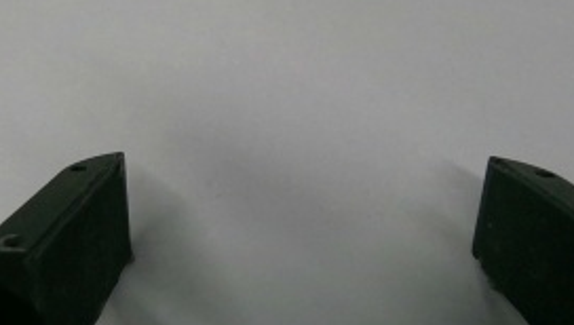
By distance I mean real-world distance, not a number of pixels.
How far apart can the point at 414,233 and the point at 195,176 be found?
54 mm

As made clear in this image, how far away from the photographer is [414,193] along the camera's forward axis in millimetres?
114

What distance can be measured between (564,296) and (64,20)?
13.8cm

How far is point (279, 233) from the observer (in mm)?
107

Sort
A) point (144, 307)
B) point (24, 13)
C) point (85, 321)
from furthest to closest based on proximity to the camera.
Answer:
1. point (24, 13)
2. point (144, 307)
3. point (85, 321)

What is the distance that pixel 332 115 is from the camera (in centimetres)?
12.2

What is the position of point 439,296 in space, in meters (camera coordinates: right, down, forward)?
(0.033, 0.029, 0.104)

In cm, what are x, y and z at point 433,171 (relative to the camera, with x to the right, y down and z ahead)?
(3.6, 0.2, 11.7)

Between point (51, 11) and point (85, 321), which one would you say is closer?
point (85, 321)

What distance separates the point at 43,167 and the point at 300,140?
6.5cm

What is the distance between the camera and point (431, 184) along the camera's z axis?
0.378 ft

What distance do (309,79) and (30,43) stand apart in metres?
0.08

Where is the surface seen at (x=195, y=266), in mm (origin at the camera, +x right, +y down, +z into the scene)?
(-21, 23, 102)

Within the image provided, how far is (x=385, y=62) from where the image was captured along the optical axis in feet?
0.43

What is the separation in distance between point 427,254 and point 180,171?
61 mm

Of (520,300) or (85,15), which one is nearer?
(520,300)

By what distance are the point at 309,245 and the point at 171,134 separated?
45mm

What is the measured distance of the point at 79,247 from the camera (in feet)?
0.22

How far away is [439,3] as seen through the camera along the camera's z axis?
14.3 centimetres

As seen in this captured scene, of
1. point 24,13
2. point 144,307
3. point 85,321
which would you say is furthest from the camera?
point 24,13

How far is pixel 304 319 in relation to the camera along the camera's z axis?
0.326 feet

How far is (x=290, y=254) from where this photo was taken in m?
0.10

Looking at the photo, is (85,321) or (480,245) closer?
(85,321)
